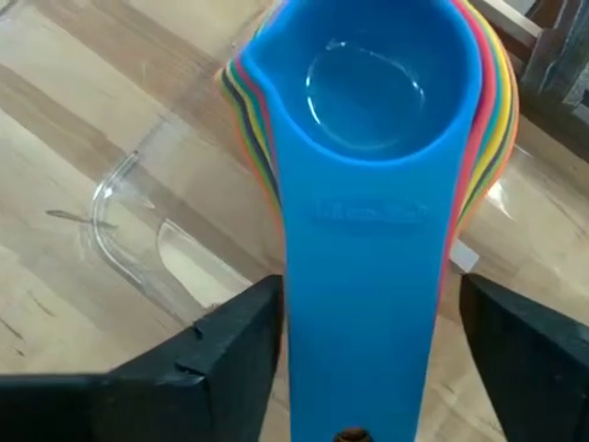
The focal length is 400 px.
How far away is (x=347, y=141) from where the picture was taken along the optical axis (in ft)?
0.35

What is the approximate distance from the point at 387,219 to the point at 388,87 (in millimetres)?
37

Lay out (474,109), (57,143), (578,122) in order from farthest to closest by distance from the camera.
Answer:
1. (57,143)
2. (578,122)
3. (474,109)

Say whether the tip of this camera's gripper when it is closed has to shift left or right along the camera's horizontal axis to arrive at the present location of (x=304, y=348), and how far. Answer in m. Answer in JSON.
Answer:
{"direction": "left", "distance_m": 0.020}

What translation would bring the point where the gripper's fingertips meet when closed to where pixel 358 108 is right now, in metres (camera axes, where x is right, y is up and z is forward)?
(-0.005, 0.049, 0.000)

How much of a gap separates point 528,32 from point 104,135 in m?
0.19

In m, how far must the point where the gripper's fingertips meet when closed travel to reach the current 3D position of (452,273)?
0.07

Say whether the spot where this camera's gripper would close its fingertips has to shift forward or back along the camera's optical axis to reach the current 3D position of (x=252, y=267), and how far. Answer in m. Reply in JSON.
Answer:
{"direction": "forward", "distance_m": 0.061}

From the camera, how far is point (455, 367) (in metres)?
0.16

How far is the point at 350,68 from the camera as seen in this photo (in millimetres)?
107

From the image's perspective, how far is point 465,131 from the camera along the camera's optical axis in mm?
91

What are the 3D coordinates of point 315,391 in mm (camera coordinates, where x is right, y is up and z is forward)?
(6, -46, 108)

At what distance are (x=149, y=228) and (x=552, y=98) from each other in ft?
0.58

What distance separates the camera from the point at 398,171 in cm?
9.4

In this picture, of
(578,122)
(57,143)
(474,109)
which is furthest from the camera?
(57,143)

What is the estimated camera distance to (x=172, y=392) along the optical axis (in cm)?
5.2

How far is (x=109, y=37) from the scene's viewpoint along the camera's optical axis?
18.9cm

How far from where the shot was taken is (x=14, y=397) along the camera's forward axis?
0.04 m

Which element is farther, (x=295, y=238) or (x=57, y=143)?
(x=57, y=143)

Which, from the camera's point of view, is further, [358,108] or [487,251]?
[487,251]

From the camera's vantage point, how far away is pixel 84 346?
169 mm

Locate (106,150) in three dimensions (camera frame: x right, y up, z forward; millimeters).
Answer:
(-80, 30, 181)

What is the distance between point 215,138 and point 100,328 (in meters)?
0.09

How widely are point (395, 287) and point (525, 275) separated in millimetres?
96

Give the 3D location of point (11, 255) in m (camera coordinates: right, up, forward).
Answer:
(-0.115, -0.014, 0.177)

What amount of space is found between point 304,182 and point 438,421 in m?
0.12

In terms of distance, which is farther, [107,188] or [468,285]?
[107,188]
